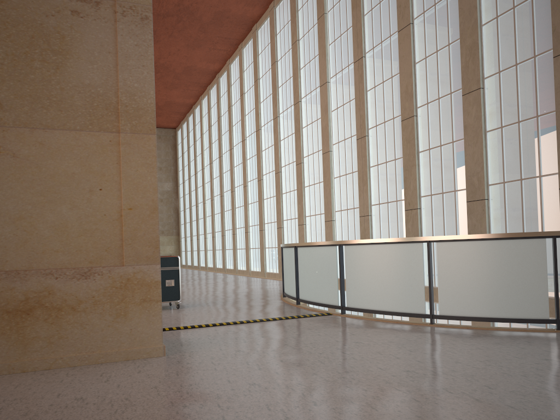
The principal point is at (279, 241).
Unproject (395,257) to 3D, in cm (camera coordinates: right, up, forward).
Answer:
(244, -33, 1020)

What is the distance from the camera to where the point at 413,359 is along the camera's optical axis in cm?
687

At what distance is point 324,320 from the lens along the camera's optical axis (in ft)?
35.2

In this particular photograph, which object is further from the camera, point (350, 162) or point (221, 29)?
point (221, 29)

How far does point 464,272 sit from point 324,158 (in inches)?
646

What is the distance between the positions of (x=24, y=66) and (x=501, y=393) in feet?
25.0

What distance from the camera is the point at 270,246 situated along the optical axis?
3271cm

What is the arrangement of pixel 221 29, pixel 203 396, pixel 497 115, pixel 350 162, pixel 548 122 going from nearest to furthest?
1. pixel 203 396
2. pixel 548 122
3. pixel 497 115
4. pixel 350 162
5. pixel 221 29

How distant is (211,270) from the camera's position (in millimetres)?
47226

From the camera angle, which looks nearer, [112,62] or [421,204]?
[112,62]

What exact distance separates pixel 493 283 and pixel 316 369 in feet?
14.4

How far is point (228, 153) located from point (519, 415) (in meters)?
38.1

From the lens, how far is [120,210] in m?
7.50

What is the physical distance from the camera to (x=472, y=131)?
15556mm

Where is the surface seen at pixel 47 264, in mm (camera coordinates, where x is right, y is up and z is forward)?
(-3413, -333, 7098)

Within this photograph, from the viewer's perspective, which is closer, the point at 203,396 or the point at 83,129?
the point at 203,396

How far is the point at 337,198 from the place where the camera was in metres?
24.1

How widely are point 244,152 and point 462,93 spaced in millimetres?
22748

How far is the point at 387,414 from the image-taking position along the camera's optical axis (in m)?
4.67

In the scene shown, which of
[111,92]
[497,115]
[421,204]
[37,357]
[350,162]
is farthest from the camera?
[350,162]

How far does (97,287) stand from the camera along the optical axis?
732cm

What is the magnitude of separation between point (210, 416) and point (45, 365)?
3.51m

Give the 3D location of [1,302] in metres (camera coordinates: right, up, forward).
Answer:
(-3.93, -0.86, 6.83)
